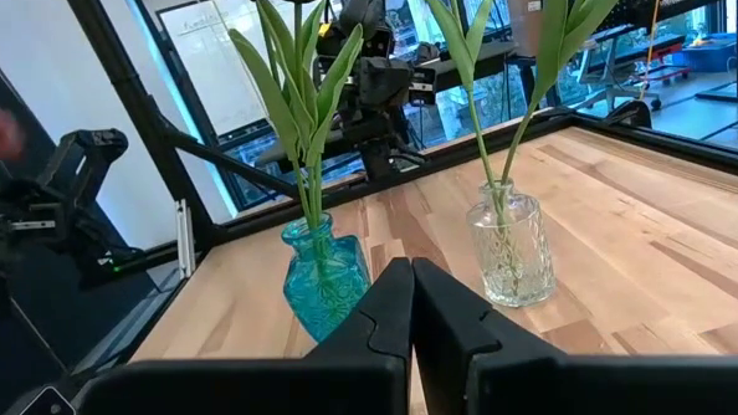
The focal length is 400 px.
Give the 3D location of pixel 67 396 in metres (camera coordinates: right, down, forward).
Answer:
(-0.299, 0.188, 0.403)

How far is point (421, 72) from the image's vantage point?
1.928 ft

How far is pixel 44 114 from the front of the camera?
8.399 ft

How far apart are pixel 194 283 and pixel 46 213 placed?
0.291 meters

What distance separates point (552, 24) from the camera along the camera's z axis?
24.7 centimetres

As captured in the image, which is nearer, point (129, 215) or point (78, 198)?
point (78, 198)

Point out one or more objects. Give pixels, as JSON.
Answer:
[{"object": "blue glass vase", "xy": [326, 283]}, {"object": "clear glass vase", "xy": [512, 245]}]

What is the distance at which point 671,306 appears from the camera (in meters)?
0.299

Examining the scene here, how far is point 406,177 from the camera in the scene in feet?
2.518

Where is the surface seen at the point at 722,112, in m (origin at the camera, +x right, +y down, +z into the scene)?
(2.415, -0.650, 2.692)

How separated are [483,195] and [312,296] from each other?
16.8cm

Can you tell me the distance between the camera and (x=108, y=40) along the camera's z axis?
0.654m

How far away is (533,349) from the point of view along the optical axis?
60 millimetres

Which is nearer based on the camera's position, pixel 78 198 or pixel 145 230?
pixel 78 198

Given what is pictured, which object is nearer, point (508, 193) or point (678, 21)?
point (508, 193)

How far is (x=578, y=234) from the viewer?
0.426 meters

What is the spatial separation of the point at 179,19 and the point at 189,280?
2842 mm

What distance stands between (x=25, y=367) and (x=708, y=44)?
5.232 m
